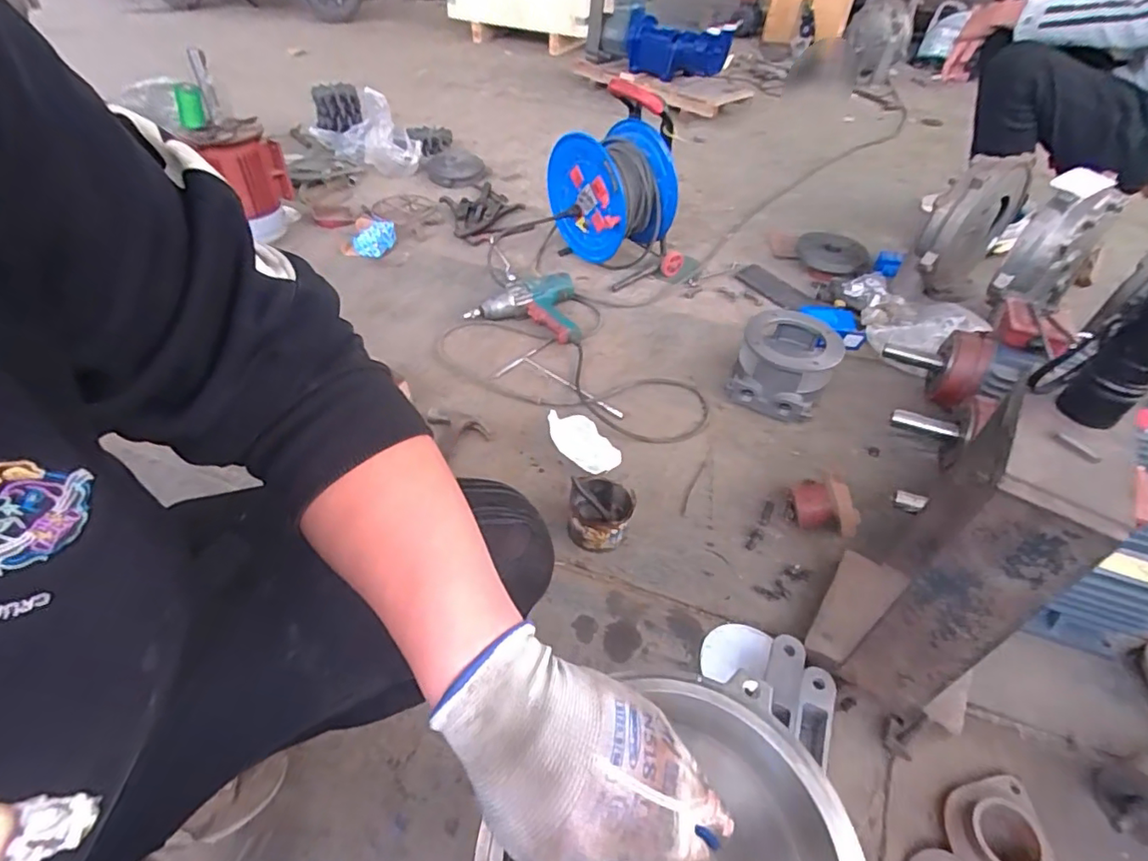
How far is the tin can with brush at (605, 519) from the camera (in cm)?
94.4
